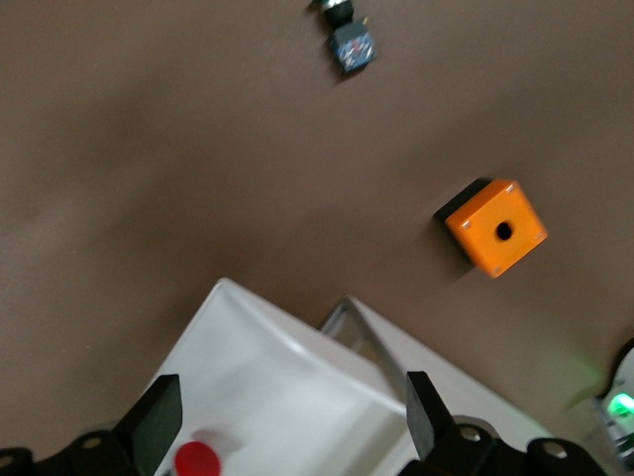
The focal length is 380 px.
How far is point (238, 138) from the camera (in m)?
0.399
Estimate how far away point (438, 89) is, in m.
0.419
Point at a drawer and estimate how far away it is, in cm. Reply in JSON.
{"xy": [287, 387], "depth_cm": 30.0}
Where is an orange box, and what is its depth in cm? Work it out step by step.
Pixel: (495, 226)
Edge pixels: (464, 252), (528, 201)
Size in the image = sqrt((528 - 464)^2 + (252 - 201)^2) = 82 px
Physical size ≈ 8.3 cm
Distance = focal length * physical size / size in the image = 380 * 8.3 / 82 = 38.5 cm
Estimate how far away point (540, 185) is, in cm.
46.5
